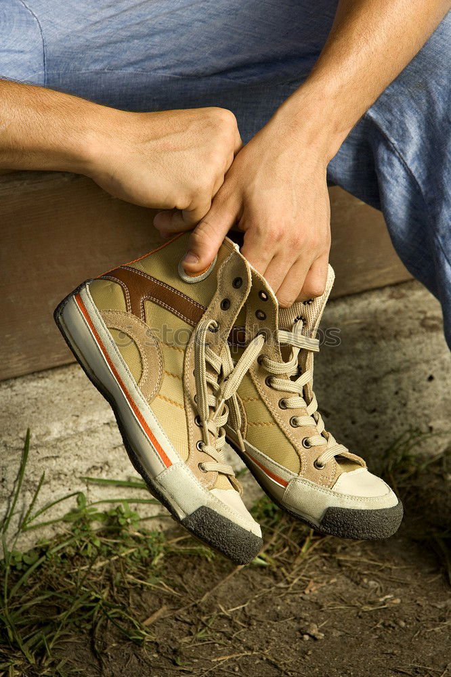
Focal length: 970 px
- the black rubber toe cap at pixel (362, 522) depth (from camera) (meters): 0.833
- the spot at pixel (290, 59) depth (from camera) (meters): 0.965
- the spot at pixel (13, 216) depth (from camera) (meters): 0.934
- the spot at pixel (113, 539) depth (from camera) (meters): 1.053
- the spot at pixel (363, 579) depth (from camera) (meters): 1.056
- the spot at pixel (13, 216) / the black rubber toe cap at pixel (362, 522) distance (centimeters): 43.5
